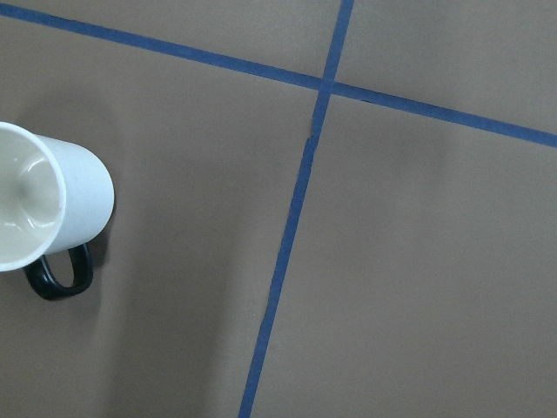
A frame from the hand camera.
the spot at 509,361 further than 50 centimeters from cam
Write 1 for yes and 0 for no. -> 0
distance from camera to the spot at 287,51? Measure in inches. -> 13.0 inches
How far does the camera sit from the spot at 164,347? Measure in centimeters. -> 34.7 centimeters
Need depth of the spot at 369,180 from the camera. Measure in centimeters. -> 33.5 centimeters
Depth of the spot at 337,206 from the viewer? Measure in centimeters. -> 33.7 centimeters
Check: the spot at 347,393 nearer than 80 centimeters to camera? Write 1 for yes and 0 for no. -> 1
